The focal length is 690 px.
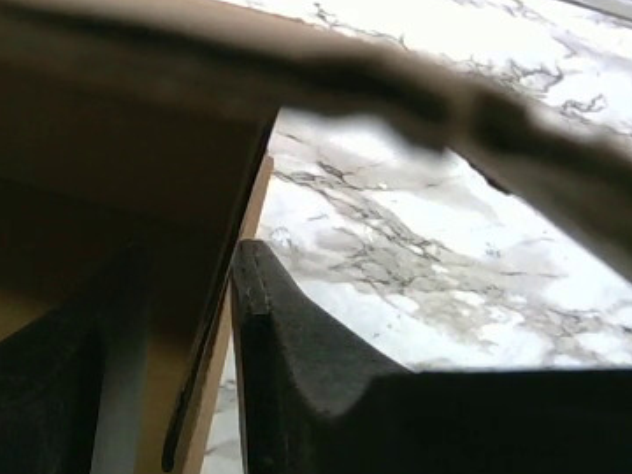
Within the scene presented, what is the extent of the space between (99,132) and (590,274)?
231 millimetres

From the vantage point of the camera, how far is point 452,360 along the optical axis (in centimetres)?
29.4

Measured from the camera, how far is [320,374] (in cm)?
7.9

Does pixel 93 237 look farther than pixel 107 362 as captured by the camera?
Yes

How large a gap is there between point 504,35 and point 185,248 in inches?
9.99

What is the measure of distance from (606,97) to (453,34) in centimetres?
9.3

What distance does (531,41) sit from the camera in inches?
16.77

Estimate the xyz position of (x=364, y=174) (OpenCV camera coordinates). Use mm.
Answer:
(23, -30, 337)

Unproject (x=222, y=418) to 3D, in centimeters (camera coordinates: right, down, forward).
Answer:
(-3.5, 6.6, 25.6)

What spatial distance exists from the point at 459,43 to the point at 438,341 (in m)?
0.194

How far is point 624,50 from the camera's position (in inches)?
17.43

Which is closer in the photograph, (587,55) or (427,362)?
(427,362)

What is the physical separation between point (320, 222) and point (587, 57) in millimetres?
223

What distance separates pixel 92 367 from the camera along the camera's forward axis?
8.1 cm

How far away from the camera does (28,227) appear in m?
0.265

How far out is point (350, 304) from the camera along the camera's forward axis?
0.972ft

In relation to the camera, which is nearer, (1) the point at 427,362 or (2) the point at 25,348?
(2) the point at 25,348

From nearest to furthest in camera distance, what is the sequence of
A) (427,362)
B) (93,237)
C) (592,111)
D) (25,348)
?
1. (25,348)
2. (93,237)
3. (427,362)
4. (592,111)

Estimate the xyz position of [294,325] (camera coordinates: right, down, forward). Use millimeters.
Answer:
(-3, 12, 97)

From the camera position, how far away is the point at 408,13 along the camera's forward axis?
16.32 inches

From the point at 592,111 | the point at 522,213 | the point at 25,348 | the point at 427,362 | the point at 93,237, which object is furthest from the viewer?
the point at 592,111

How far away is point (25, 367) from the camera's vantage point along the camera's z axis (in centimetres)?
7.8

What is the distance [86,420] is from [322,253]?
231 mm
